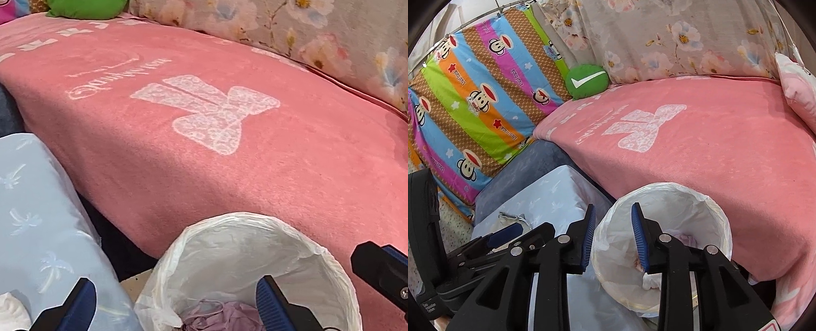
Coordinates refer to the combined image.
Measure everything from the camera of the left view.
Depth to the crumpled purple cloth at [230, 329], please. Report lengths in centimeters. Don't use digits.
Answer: forty-one centimetres
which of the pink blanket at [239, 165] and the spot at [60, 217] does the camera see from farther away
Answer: the pink blanket at [239, 165]
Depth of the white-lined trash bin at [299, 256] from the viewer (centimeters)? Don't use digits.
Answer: thirty-five centimetres
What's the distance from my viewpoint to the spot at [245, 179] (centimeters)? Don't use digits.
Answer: thirty-eight centimetres
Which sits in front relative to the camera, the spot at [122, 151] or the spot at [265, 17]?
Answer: the spot at [122, 151]
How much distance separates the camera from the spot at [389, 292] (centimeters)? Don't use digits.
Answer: ten centimetres
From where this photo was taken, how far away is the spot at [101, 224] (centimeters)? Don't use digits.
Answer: fifty-seven centimetres
